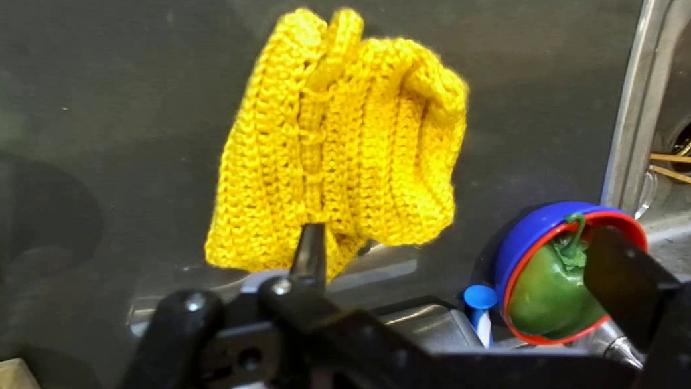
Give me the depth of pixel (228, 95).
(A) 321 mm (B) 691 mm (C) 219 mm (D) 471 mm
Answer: A
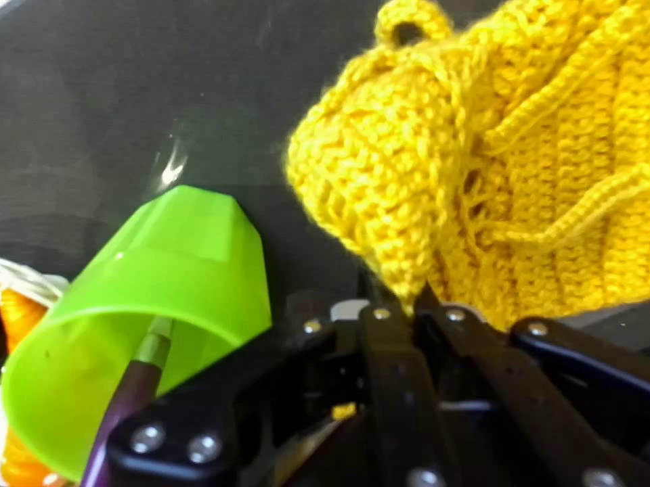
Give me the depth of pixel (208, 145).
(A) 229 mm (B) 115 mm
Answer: A
